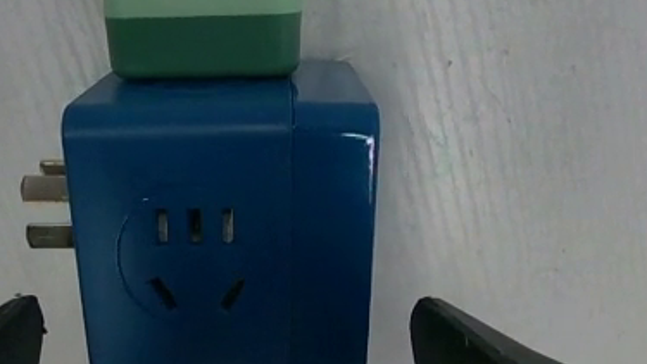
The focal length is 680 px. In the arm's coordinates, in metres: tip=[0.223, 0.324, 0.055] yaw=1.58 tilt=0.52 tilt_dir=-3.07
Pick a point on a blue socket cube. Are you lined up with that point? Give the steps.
Blue socket cube: pixel (221, 228)
Where the gripper would land: (224, 311)
Offset right in the picture ≈ 0.000 m
Offset up in the picture ≈ 0.025 m
Picture right, in the arm's axes = (cos(yaw), sin(yaw)) = (cos(1.58), sin(1.58)) = (-0.009, 1.000)
Picture up, in the arm's axes = (-sin(yaw), cos(yaw)) = (-1.000, -0.009)
Move = offset right × picture right + offset up × picture up = 0.000 × (-0.009, 1.000) + 0.025 × (-1.000, -0.009) = (-0.025, 0.000) m
Target = tip + move = (0.223, 0.324) + (-0.025, 0.000) = (0.198, 0.324) m
Length of the move = √((-0.025)² + 0.000²) = 0.025 m
Lined up (within 0.02 m)? 0.025 ≥ 0.02, so no
